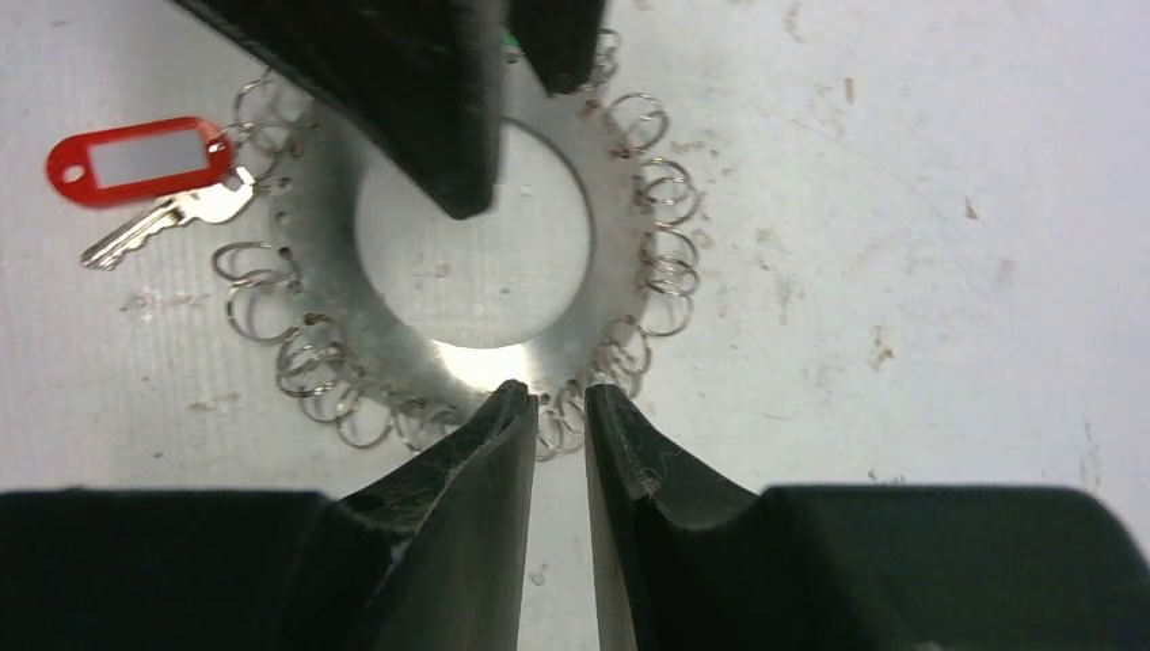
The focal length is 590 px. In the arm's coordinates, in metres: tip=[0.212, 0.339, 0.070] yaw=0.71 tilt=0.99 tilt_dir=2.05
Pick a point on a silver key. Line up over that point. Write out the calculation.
Silver key: pixel (209, 204)
Where the gripper would land: (501, 389)
Error right in the image: about -0.095 m
Error up in the image: about 0.059 m
Image right, in the arm's axes = (cos(yaw), sin(yaw)) = (cos(0.71), sin(0.71)) = (0.758, 0.652)
Image up, in the arm's axes = (-sin(yaw), cos(yaw)) = (-0.652, 0.758)
Move = error right * image right + error up * image up = -0.095 * (0.758, 0.652) + 0.059 * (-0.652, 0.758) = (-0.110, -0.017) m
Target = tip + move = (0.212, 0.339) + (-0.110, -0.017) = (0.102, 0.322) m
Distance to move = sqrt((-0.110)^2 + (-0.017)^2) = 0.111 m
Lined up before the move (within 0.02 m)? 0.111 >= 0.02, so no
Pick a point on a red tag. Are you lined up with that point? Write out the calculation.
Red tag: pixel (141, 162)
Where the gripper would land: (501, 389)
Error right in the image: about -0.115 m
Error up in the image: about 0.071 m
Image right, in the arm's axes = (cos(yaw), sin(yaw)) = (cos(0.71), sin(0.71)) = (0.758, 0.652)
Image up, in the arm's axes = (-sin(yaw), cos(yaw)) = (-0.652, 0.758)
Move = error right * image right + error up * image up = -0.115 * (0.758, 0.652) + 0.071 * (-0.652, 0.758) = (-0.133, -0.021) m
Target = tip + move = (0.212, 0.339) + (-0.133, -0.021) = (0.079, 0.318) m
Distance to move = sqrt((-0.133)^2 + (-0.021)^2) = 0.135 m
Lined up (within 0.02 m)? 0.135 >= 0.02, so no
